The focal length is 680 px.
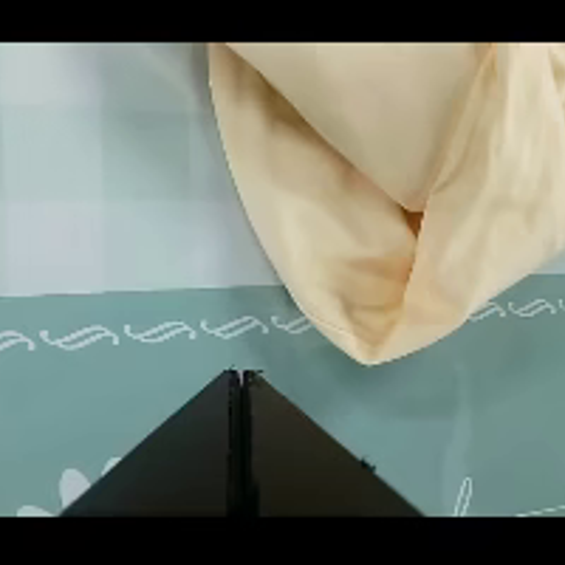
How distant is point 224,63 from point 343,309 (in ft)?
0.407

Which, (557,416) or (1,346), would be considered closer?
(1,346)

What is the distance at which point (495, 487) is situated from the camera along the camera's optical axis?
14.66 inches

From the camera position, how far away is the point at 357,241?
0.330 m

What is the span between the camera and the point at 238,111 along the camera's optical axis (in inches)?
12.03

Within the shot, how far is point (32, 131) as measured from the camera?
10.79 inches

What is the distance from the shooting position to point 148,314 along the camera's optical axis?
29.6cm

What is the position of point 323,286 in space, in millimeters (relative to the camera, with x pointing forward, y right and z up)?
(320, 19, -2)

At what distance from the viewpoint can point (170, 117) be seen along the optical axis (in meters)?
0.298

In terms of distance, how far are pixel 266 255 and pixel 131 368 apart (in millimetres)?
82

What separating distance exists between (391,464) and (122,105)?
217mm

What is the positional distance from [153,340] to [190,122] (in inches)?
3.87

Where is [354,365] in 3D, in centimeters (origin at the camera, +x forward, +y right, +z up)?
(33.9, 3.6, -4.1)

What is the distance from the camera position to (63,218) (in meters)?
0.280

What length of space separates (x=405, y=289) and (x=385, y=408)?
0.062 meters

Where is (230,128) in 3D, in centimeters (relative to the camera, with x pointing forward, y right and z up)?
(30.5, -2.3, 6.9)

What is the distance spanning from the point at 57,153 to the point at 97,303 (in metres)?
0.065

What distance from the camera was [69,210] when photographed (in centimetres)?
28.1

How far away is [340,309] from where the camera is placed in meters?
0.320

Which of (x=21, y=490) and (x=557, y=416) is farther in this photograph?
(x=557, y=416)
